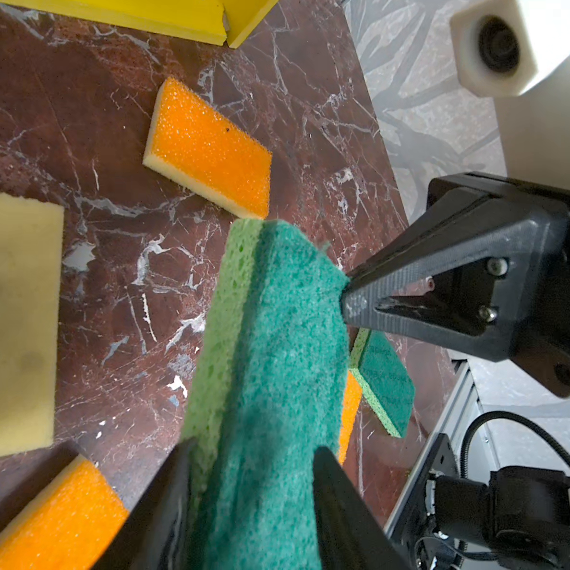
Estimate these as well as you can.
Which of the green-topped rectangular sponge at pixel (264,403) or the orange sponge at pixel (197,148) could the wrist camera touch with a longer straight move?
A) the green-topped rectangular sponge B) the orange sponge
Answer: B) the orange sponge
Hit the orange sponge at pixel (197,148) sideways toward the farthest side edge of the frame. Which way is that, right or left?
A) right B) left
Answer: A) right
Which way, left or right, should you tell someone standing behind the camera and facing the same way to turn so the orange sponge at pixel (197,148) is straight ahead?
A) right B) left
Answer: B) left
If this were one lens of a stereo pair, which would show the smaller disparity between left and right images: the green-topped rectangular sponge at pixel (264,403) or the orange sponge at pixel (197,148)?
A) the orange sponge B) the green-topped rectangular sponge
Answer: A) the orange sponge
